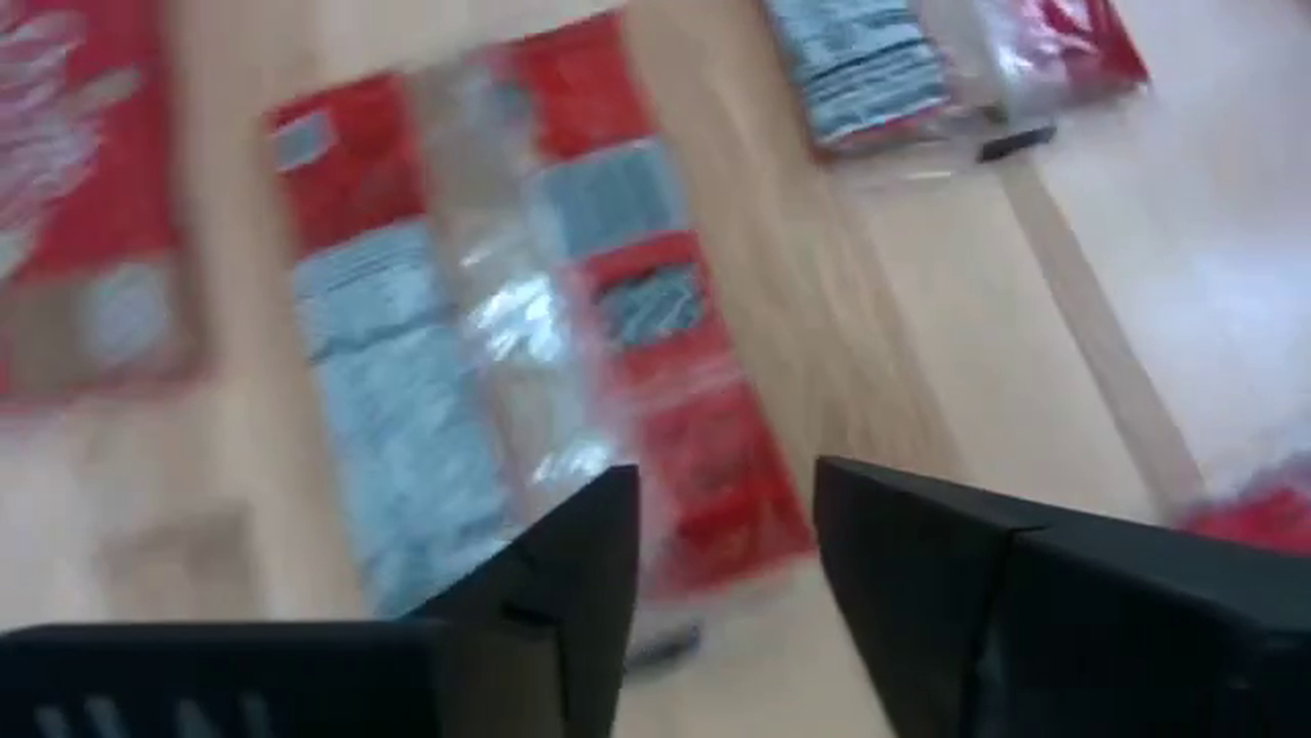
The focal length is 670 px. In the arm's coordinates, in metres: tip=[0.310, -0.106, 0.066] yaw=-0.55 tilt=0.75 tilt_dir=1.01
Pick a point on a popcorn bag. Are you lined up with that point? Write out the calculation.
Popcorn bag: pixel (97, 288)
Spot straight below the gripper: (701, 545)
Gap right in the image ≈ -0.156 m
Gap up in the image ≈ 0.063 m
Image right, in the arm's axes = (cos(yaw), sin(yaw)) = (cos(-0.55), sin(-0.55)) = (0.853, -0.523)
Image up, in the arm's axes = (-sin(yaw), cos(yaw)) = (0.523, 0.853)
Move = gap right · image right + gap up · image up = -0.156 · (0.853, -0.523) + 0.063 · (0.523, 0.853) = (-0.100, 0.135) m
New position = tip + move = (0.310, -0.106) + (-0.100, 0.135) = (0.210, 0.029) m
Distance to move = √((-0.100)² + 0.135²) = 0.168 m
Lined up (within 0.02 m)? 0.168 ≥ 0.02, so no
